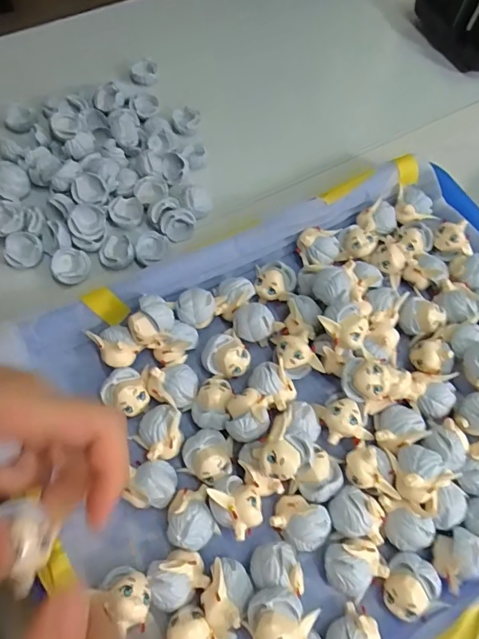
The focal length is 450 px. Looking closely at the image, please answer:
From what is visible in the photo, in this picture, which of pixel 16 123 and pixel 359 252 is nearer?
pixel 359 252

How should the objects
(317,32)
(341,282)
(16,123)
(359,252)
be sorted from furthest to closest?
(317,32)
(16,123)
(359,252)
(341,282)

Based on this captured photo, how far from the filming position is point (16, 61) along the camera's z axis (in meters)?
0.472

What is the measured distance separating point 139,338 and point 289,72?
18.52 inches

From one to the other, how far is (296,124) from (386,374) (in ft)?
1.630

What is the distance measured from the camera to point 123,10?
434 millimetres

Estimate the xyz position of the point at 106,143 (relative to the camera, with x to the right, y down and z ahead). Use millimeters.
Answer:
(-98, -130, 323)

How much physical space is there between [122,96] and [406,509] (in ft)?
1.132

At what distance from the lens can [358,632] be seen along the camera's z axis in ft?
0.690

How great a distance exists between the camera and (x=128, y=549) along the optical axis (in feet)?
0.787

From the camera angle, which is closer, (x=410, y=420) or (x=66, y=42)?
(x=410, y=420)

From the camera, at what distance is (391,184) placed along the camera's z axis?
1.044ft

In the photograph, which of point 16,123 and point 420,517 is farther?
point 16,123

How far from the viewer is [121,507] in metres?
0.243

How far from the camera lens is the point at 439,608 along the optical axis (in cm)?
22.3

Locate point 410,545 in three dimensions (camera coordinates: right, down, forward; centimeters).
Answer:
(8.7, 11.4, 23.0)

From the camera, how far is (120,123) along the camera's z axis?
0.321 m

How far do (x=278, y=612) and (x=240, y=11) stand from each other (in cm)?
55.2

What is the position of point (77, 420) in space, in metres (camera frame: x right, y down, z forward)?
(-0.063, 0.039, 0.177)

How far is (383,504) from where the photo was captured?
23.9 centimetres

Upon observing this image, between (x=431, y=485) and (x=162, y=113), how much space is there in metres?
0.324

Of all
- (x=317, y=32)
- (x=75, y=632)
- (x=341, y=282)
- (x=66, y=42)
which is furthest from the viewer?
(x=317, y=32)

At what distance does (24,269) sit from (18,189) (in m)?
0.061
